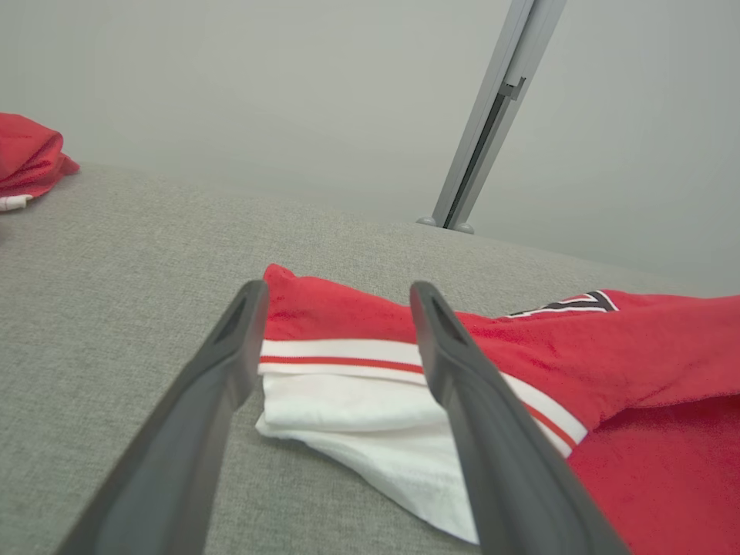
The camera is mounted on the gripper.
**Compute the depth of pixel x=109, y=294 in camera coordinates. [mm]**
219mm.

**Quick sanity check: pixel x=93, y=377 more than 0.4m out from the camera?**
No.

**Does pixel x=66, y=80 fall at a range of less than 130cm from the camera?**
Yes.

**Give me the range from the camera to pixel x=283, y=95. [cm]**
58.7cm.

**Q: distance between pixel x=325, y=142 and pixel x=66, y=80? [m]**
0.431m.

